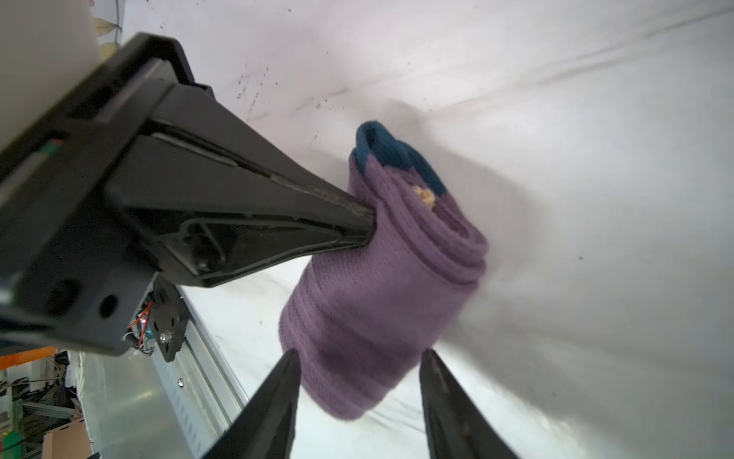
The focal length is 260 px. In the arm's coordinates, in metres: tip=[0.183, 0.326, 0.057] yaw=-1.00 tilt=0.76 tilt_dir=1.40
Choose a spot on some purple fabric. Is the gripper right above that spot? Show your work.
Purple fabric: pixel (375, 300)
Spot straight below the gripper: (364, 357)
Error right in the image ≈ 0.006 m
Error up in the image ≈ 0.022 m
Image right, in the arm's axes = (cos(yaw), sin(yaw)) = (cos(-1.00), sin(-1.00)) = (0.540, -0.841)
Image up, in the arm's axes = (-sin(yaw), cos(yaw)) = (0.841, 0.540)
Move = error right * image right + error up * image up = 0.006 * (0.540, -0.841) + 0.022 * (0.841, 0.540) = (0.022, 0.007) m
Goal = tip + move = (0.183, 0.326) + (0.022, 0.007) = (0.205, 0.333) m
Distance to move = sqrt(0.022^2 + 0.007^2) = 0.023 m
Lined up (within 0.02 m)? 0.023 >= 0.02, so no
